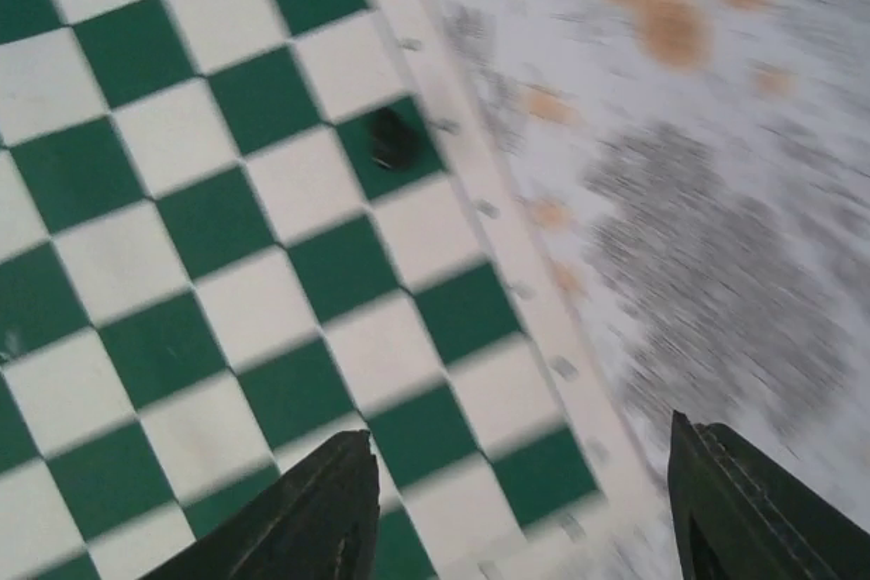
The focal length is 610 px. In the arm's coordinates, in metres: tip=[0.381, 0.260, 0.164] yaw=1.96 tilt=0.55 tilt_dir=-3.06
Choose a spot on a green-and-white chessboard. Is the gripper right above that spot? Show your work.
Green-and-white chessboard: at (217, 294)
Going straight down, the gripper lands at: (475, 359)
Gap right in the image: about -0.100 m
Gap up in the image: about 0.027 m
Image right, in the arm's axes = (cos(yaw), sin(yaw)) = (cos(1.96), sin(1.96)) = (-0.379, 0.925)
Image up, in the arm's axes = (-sin(yaw), cos(yaw)) = (-0.925, -0.379)
Move = gap right * image right + gap up * image up = -0.100 * (-0.379, 0.925) + 0.027 * (-0.925, -0.379) = (0.013, -0.103) m
Goal = tip + move = (0.381, 0.260) + (0.013, -0.103) = (0.394, 0.157) m
Length of the move = sqrt(0.013^2 + (-0.103)^2) = 0.104 m
Lined up (within 0.02 m)? 0.104 >= 0.02, so no
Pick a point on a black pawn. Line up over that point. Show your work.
Black pawn: at (392, 135)
Going straight down, the gripper lands at: (475, 359)
Gap right in the image: about -0.032 m
Gap up in the image: about 0.087 m
Image right, in the arm's axes = (cos(yaw), sin(yaw)) = (cos(1.96), sin(1.96)) = (-0.379, 0.925)
Image up, in the arm's axes = (-sin(yaw), cos(yaw)) = (-0.925, -0.379)
Move = gap right * image right + gap up * image up = -0.032 * (-0.379, 0.925) + 0.087 * (-0.925, -0.379) = (-0.068, -0.063) m
Goal = tip + move = (0.381, 0.260) + (-0.068, -0.063) = (0.313, 0.197) m
Length of the move = sqrt((-0.068)^2 + (-0.063)^2) = 0.093 m
Already lined up (within 0.02 m)? 0.093 >= 0.02, so no
